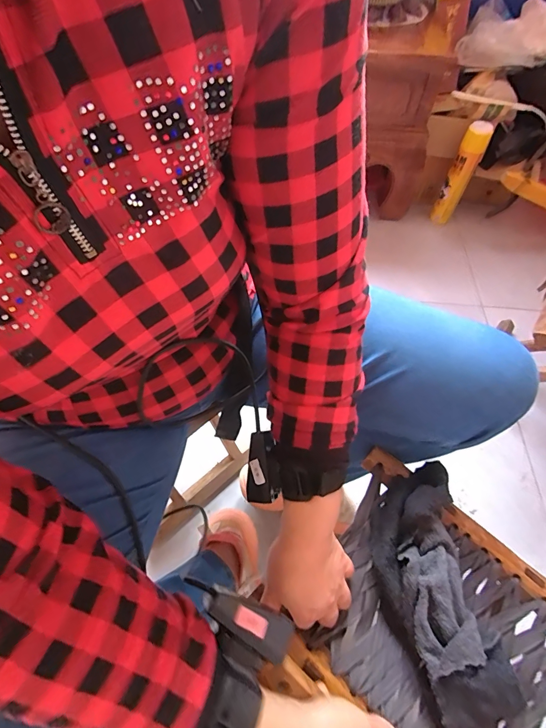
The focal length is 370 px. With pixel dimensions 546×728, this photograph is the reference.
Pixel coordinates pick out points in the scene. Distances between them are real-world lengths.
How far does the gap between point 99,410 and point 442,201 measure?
1.27 m

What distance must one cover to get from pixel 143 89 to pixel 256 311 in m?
0.29

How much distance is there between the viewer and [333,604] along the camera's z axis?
0.37 meters

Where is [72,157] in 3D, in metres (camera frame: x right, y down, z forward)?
(-0.084, -0.086, 0.153)

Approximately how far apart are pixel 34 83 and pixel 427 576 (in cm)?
46.2

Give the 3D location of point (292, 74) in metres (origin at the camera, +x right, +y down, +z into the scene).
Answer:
(0.009, -0.136, 0.173)

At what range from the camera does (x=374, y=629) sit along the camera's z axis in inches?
15.54

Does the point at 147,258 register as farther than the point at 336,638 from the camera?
No

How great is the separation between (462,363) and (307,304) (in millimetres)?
198

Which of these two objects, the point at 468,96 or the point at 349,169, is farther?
the point at 468,96

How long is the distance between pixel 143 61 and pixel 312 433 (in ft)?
0.86

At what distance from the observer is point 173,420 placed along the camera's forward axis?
1.402 ft

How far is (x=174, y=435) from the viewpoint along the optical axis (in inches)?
16.93

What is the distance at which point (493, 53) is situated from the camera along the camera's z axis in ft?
3.70

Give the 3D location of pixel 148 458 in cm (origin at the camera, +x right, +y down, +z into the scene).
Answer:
(-13.2, 10.0, 39.5)

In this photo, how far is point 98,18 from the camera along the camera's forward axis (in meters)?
0.13

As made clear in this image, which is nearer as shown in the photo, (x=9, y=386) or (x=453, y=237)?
(x=9, y=386)

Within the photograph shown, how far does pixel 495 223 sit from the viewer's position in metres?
1.27

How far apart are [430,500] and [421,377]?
13.5cm

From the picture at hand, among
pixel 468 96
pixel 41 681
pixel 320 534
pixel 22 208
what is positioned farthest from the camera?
pixel 468 96

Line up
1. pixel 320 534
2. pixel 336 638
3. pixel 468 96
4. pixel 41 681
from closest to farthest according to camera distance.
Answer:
pixel 41 681 < pixel 320 534 < pixel 336 638 < pixel 468 96

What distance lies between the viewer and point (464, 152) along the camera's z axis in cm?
111.7

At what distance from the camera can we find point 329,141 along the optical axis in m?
0.20
